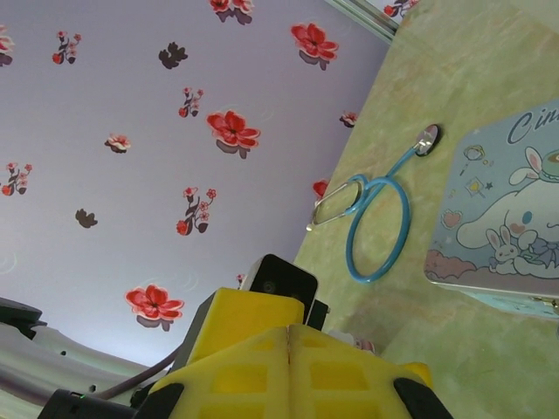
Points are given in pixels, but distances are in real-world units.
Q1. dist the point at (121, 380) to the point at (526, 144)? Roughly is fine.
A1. My estimate is 37 centimeters.

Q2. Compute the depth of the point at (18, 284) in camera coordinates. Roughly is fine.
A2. Roughly 64 centimeters.

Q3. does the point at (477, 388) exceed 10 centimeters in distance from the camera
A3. yes

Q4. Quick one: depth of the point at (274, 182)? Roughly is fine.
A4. Estimated at 76 centimeters.

